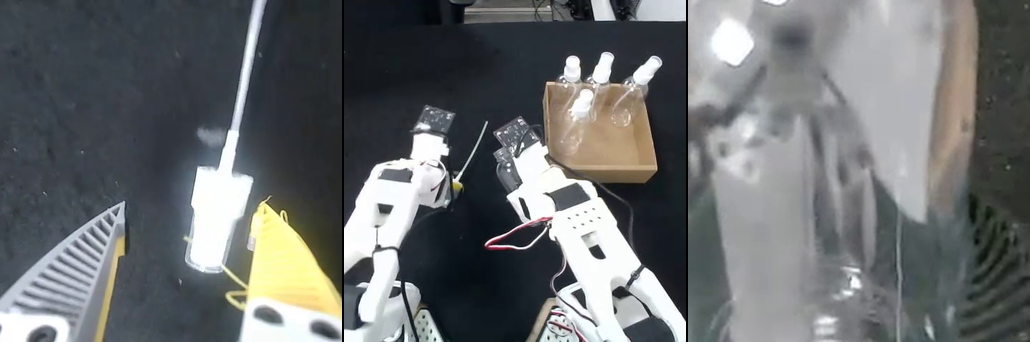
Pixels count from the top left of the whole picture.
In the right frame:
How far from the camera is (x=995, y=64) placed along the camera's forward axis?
0.157m

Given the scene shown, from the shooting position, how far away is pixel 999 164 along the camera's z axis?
161 mm

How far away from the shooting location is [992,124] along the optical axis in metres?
0.159

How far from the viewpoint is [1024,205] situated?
162 mm

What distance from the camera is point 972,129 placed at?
0.159 metres

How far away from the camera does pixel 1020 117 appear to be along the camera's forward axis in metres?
0.159
